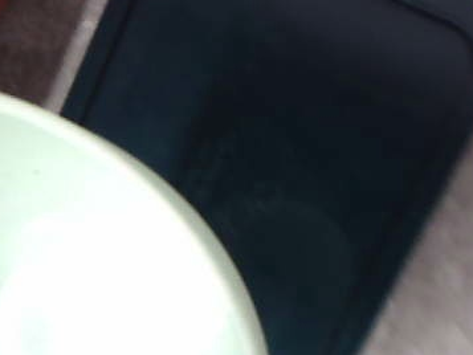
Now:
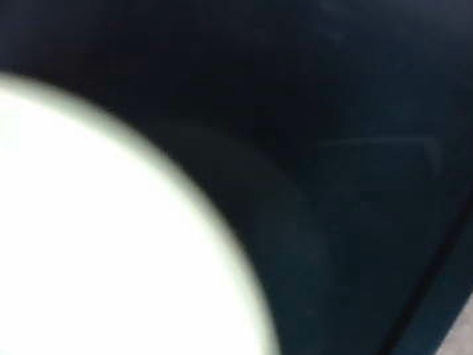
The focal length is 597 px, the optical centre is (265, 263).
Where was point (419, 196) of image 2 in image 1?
[391, 157]
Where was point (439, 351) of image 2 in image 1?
[407, 264]
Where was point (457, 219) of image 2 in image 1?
[416, 171]
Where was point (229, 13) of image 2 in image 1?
[269, 45]
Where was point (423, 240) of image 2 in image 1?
[394, 186]
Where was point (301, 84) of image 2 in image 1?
[314, 87]
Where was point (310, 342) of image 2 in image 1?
[320, 258]
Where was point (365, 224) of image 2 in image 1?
[356, 177]
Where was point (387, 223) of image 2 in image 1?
[370, 175]
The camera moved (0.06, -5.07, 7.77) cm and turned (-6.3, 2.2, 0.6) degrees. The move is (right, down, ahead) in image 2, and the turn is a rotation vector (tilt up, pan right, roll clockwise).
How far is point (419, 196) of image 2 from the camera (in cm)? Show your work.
Match in image 1: (391, 157)
Lens distortion: small
Corrected for the turn = (391, 157) rotated by (6.3, -2.2, -0.6) degrees = (369, 87)
Shift in y = 87 - 196 = -109 px
Pixels from centre = 87 - 263 = -176 px
Depth = (focal length * move down - pixels from centre * move ahead) / shift = (597 * (-5.07) - (-176) * 7.77) / (-109) = (-3026.79 - (-1367.52)) / (-109) = -1659.27 / (-109) = 15.2 cm
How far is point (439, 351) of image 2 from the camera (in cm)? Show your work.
Match in image 1: (407, 264)
Lens distortion: small
Corrected for the turn = (407, 264) rotated by (6.3, -2.2, -0.6) degrees = (383, 197)
Shift in y = 197 - 351 = -154 px
Pixels from centre = 197 - 263 = -66 px
Depth = (focal length * move down - pixels from centre * move ahead) / shift = (597 * (-5.07) - (-66) * 7.77) / (-154) = (-3026.79 - (-512.82)) / (-154) = -2513.97 / (-154) = 16.3 cm
